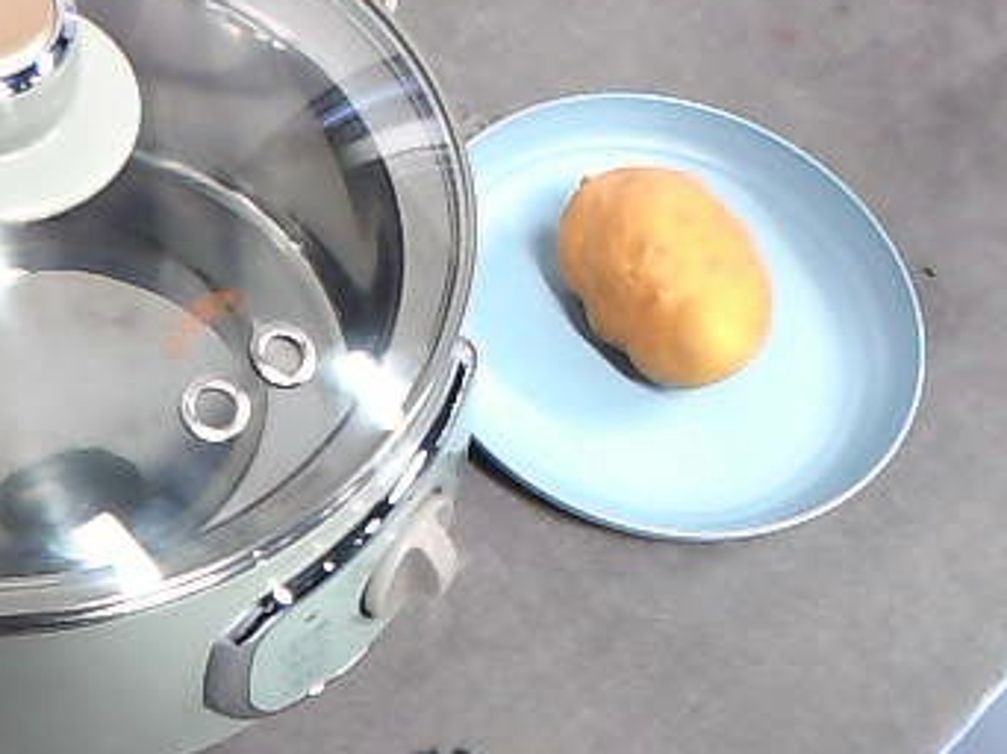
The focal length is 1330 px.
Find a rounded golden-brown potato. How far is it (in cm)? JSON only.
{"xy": [663, 266], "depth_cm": 47.2}
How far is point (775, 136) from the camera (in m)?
0.546
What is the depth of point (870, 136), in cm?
58.5
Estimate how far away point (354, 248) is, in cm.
40.8
